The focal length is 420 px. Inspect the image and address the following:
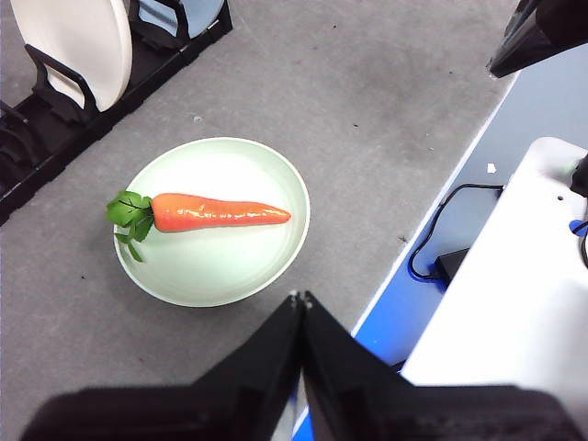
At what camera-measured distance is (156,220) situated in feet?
1.37

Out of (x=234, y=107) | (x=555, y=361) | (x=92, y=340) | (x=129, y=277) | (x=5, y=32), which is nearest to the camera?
(x=555, y=361)

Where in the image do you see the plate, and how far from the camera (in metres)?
(211, 266), 0.416 metres

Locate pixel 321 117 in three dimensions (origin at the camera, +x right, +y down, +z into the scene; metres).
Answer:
(0.025, -0.131, 0.524)

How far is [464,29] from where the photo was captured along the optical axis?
593mm

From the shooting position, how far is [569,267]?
15.89 inches

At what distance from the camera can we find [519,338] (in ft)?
1.23

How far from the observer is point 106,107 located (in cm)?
49.3

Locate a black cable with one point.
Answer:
(412,260)

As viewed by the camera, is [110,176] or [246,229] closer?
[246,229]

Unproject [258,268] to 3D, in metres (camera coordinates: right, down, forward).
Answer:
(-0.042, 0.047, 0.413)

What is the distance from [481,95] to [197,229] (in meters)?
0.39

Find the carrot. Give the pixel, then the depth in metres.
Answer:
[219, 212], 0.426 metres

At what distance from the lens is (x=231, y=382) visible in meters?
0.08

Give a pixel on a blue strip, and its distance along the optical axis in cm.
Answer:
[435,241], 121.1 cm

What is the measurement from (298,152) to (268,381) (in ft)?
1.42

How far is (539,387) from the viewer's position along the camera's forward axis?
357mm

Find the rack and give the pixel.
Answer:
(55, 138)

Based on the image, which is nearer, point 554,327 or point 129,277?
point 554,327

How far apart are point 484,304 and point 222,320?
9.72 inches

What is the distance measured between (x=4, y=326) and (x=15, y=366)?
0.04m

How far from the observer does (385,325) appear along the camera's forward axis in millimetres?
1079
